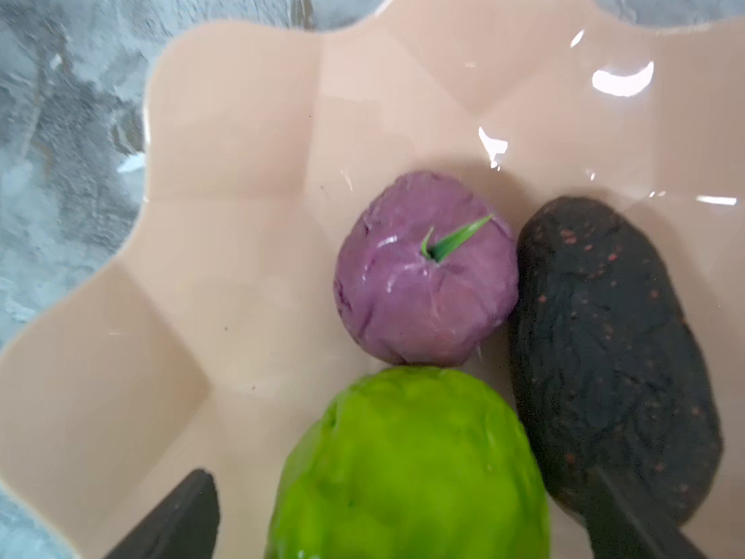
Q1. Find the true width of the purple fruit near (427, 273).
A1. about 0.053 metres

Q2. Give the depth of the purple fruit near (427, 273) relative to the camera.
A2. about 0.118 metres

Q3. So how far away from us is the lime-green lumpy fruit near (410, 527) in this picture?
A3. about 0.086 metres

